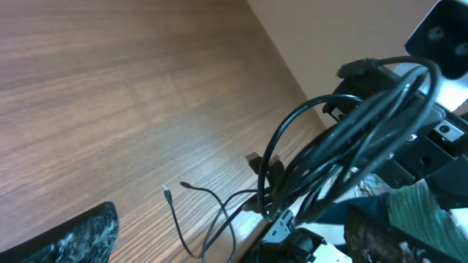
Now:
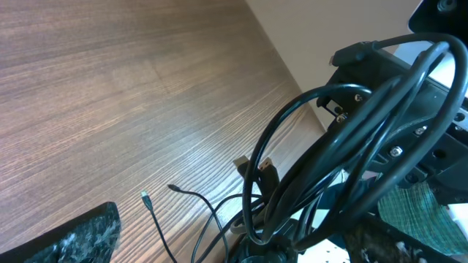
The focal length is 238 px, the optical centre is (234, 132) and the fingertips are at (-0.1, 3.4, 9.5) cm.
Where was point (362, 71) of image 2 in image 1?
[364, 84]
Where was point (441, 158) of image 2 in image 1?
[427, 164]
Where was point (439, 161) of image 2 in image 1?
[426, 167]
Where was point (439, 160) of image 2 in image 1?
[426, 165]
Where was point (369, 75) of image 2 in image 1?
[370, 88]
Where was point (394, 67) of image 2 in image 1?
[391, 82]
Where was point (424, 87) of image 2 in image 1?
[414, 101]
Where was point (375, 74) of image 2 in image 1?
[375, 87]
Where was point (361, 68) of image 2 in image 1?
[363, 81]
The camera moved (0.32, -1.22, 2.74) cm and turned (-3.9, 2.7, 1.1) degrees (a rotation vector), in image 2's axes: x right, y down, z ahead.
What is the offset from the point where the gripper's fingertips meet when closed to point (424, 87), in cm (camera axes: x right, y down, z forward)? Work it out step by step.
Match in image 1: (414, 101)
Lens distortion: small
Corrected for the turn = (414, 101) rotated by (3.9, -2.7, -1.1) degrees = (398, 82)
Parallax in x = 398 - 424 = -26 px
Pixels from centre = 398 - 234 = 164 px
Depth = (focal length * move right - pixels from centre * move ahead) / parallax = (238 * 0.32 - 164 * 2.74) / (-26) = (76.16 - 449.36) / (-26) = -373.2 / (-26) = 14.4 cm
Right of the camera ≈ 11.7 cm
Down from the camera ≈ -2.7 cm
Offset = (right, down, depth) - fingertips = (11.7, -2.7, 14.4) - (-0.1, 3.4, 9.5) = (11.8, -6.1, 4.9) cm
Between the fingers? no
